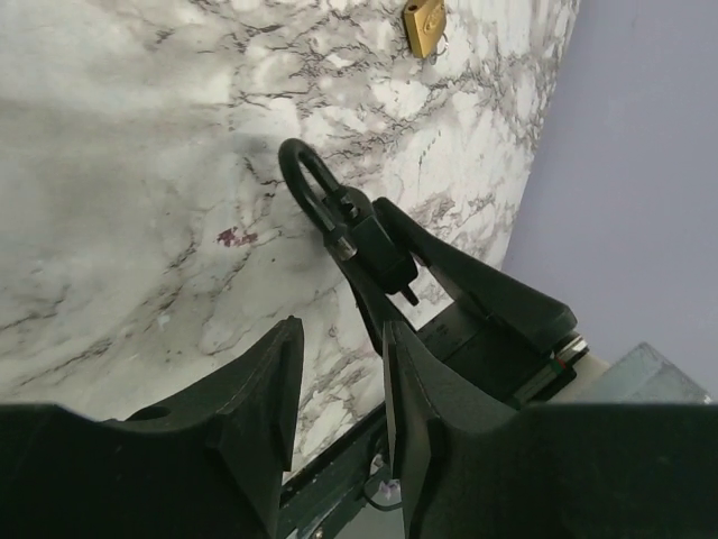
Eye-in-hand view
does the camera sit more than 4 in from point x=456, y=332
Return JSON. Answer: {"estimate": true}
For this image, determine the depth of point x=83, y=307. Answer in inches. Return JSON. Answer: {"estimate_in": 6.3}
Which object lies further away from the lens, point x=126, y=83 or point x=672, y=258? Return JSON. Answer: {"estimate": "point x=672, y=258"}
